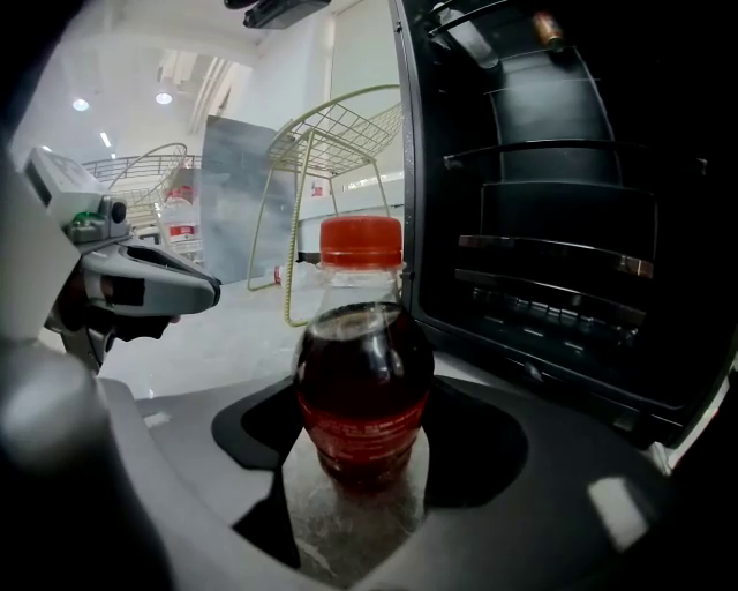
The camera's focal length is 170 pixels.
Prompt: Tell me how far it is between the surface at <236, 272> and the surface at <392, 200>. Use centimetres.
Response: Looks like 77.7 centimetres.

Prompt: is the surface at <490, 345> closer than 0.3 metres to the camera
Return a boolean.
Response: True

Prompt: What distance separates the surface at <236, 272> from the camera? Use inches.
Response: Roughly 28.6 inches.

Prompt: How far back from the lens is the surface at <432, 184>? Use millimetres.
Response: I'd say 191 millimetres.

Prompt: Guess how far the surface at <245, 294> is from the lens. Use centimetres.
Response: The depth is 53.2 centimetres.

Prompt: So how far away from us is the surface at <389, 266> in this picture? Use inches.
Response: Roughly 2.3 inches.

